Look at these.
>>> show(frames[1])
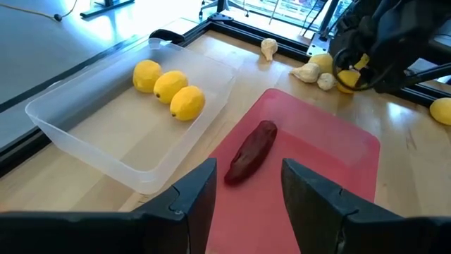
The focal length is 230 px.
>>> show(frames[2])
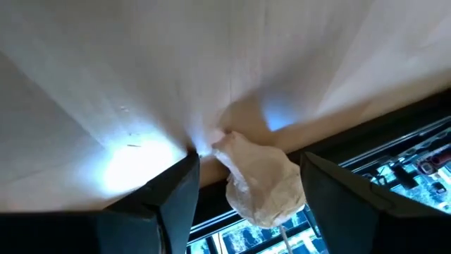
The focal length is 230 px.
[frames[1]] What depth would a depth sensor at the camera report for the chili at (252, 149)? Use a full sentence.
The chili at (252, 149) lies at roughly 32.5 centimetres from the camera.

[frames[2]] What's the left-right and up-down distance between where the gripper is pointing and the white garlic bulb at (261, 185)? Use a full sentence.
Aiming the tool tip at the white garlic bulb at (261, 185) without moving forward requires 0.6 centimetres right and 0.6 centimetres down.

